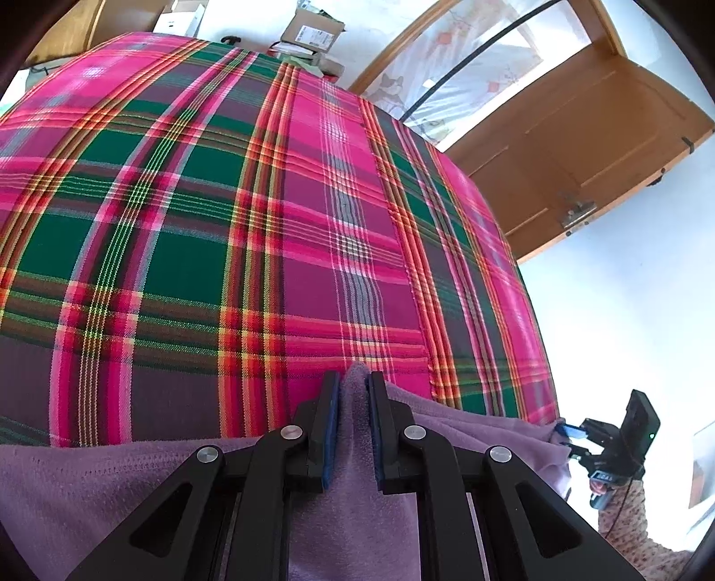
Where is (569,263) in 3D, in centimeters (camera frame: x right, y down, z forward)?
(102.1, -21.1, 101.2)

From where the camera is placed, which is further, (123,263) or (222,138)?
(222,138)

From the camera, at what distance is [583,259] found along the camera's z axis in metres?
0.953

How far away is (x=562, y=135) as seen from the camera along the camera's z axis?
2.751ft

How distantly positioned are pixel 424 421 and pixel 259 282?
0.115 meters

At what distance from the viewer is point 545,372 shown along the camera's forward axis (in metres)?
0.333

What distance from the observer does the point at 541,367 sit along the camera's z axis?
0.327m

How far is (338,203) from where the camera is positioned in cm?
19.1

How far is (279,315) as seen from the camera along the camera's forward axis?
5.02 inches

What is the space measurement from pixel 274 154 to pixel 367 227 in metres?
0.089

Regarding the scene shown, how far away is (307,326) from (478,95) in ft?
6.045

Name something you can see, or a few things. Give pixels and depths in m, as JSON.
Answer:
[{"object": "plaid bed", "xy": [224, 224], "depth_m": 0.128}]

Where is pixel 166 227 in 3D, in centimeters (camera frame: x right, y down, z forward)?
(-9.2, -3.9, 10.7)

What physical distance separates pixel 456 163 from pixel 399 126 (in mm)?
1355

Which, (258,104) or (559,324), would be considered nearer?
(258,104)

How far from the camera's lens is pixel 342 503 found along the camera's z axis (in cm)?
8.7

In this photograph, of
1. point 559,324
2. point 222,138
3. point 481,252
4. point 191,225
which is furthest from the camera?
point 559,324

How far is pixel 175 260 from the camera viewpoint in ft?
0.344
